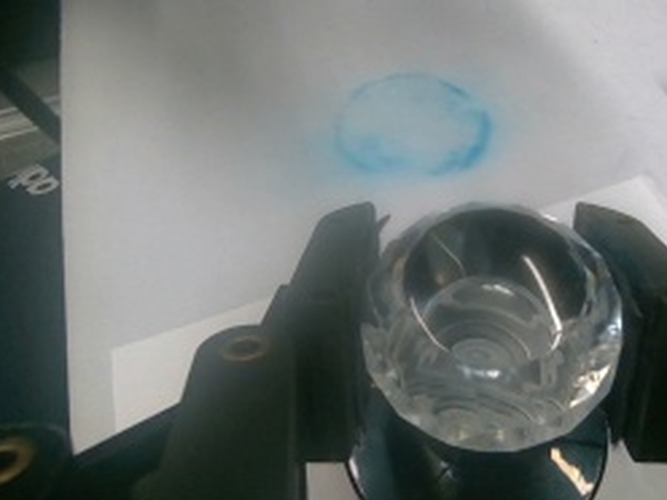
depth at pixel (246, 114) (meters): 0.19
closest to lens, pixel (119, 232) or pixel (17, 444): pixel (17, 444)
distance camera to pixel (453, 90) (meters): 0.19
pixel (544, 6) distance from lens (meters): 0.20
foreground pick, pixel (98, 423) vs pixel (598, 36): pixel (98, 423)
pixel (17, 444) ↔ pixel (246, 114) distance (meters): 0.14
